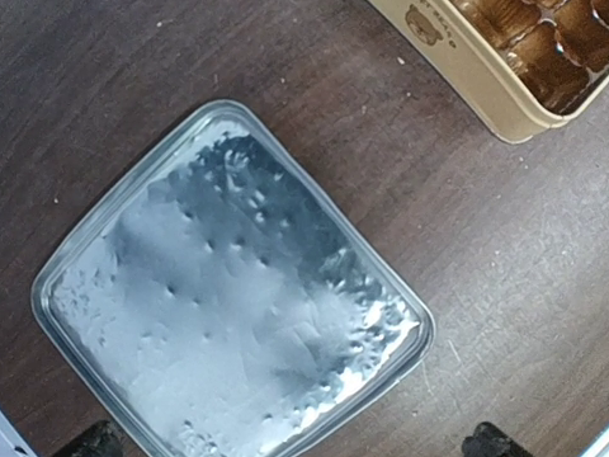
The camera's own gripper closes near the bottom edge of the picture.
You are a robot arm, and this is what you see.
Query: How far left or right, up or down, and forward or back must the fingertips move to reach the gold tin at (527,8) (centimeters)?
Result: right by 12.4, then up by 12.0, then forward by 15.4
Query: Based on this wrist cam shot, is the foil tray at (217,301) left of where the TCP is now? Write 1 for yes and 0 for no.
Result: 1
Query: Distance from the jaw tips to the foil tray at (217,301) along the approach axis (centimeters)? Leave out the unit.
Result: 13.7
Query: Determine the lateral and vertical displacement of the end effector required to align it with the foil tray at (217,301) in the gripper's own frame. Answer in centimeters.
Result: left by 4.3, then down by 4.7
